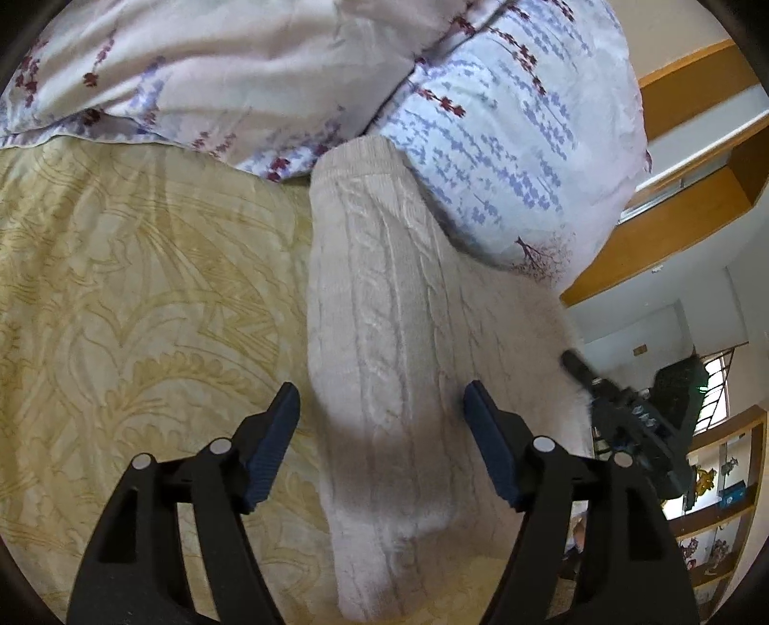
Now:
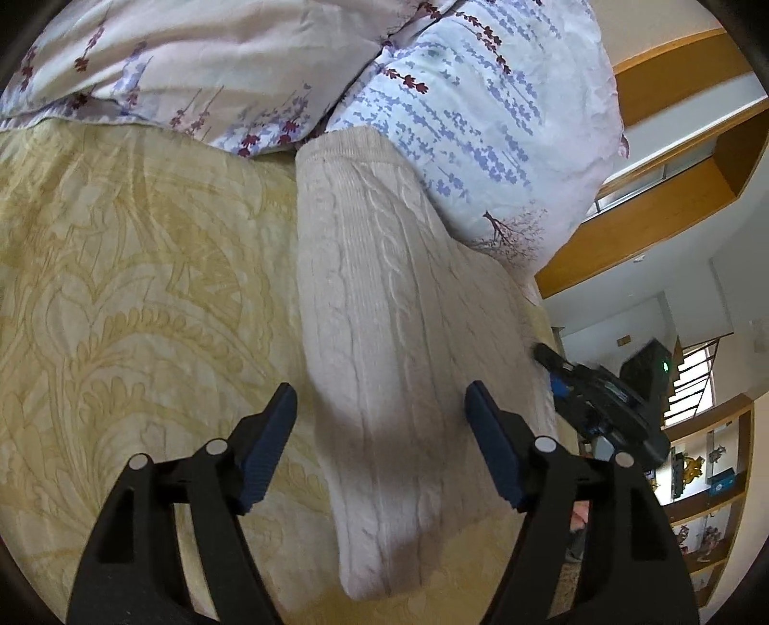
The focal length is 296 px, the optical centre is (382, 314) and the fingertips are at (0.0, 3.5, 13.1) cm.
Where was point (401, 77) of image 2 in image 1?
[437, 98]
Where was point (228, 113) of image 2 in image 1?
[256, 136]
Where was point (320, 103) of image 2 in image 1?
[353, 125]
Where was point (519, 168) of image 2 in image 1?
[552, 194]
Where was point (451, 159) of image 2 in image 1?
[486, 186]
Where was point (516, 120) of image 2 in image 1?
[551, 144]
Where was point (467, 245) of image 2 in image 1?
[498, 269]
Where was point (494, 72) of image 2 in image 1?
[530, 94]
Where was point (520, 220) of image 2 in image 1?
[550, 245]
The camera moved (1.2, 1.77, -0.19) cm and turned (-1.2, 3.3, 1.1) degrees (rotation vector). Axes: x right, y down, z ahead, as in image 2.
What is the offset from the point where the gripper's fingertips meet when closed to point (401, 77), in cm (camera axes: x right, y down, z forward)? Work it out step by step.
In image 1: (437, 98)
Lens distortion: too large to triangulate
Depth by eye ≈ 16.0 cm
Right of the camera ≈ 1.3 cm
Down from the camera ≈ -16.9 cm
From the fingertips = (right, down, depth) - fingertips = (1.3, -16.9, 16.0) - (0.0, 3.5, 13.1) = (1.3, -20.4, 2.9) cm
If I closed now, would that point be between the fingertips? no
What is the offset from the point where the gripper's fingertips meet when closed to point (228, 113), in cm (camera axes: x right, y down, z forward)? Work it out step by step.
In image 1: (256, 136)
Lens distortion: too large to triangulate
Depth by eye ≈ 12.2 cm
Right of the camera ≈ -8.7 cm
Down from the camera ≈ -11.4 cm
From the fingertips = (right, down, depth) - fingertips = (-8.7, -11.4, 12.2) - (0.0, 3.5, 13.1) = (-8.7, -14.9, -0.9) cm
If I closed now, would that point be between the fingertips? no
